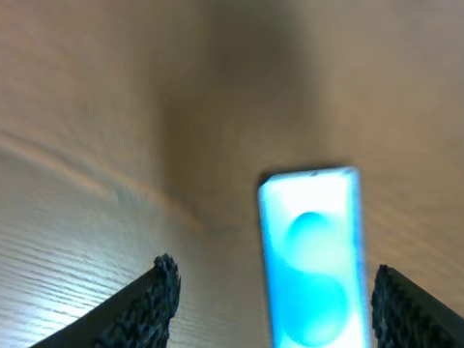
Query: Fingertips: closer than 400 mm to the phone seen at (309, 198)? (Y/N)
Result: Y
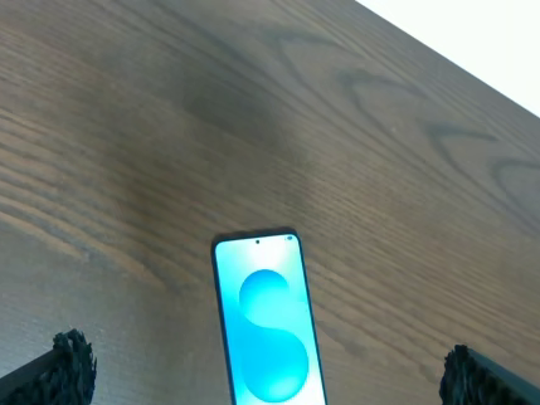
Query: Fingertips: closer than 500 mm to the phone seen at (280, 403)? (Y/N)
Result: Y
